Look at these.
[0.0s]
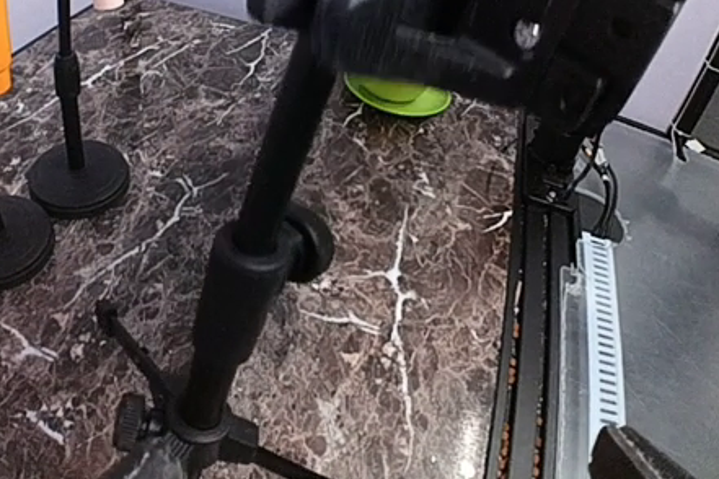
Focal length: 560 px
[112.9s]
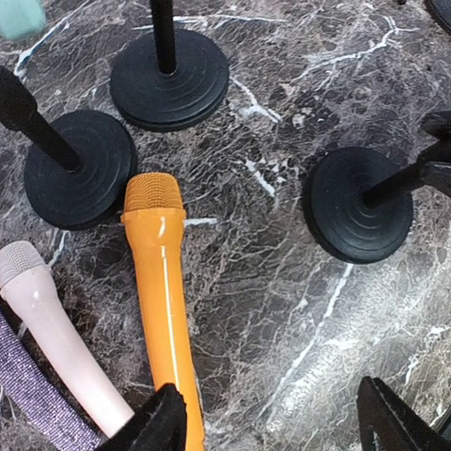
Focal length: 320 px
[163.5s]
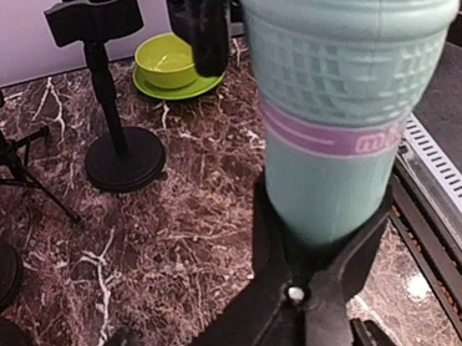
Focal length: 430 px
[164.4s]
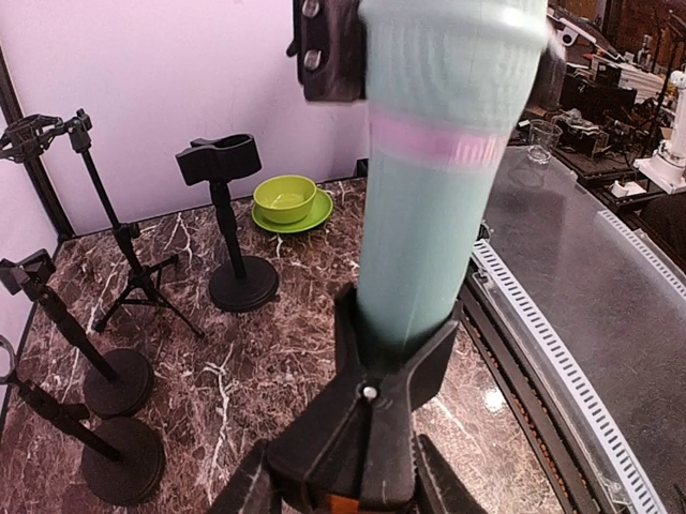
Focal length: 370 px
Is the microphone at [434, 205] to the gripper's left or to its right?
Right.
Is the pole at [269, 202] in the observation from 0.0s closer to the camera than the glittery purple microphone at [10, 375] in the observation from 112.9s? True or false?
True.
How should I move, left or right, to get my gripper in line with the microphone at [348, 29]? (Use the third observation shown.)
Right.
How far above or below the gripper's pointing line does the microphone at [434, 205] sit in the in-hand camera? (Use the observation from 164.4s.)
Up by 6.4 cm.
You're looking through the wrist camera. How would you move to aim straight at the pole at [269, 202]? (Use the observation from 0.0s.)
Left by 2.6 cm, then up by 3.2 cm.
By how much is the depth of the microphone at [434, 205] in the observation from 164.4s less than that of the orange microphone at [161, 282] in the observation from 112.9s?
13.3 cm.
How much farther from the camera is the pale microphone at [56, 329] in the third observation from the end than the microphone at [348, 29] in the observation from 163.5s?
12.8 cm.
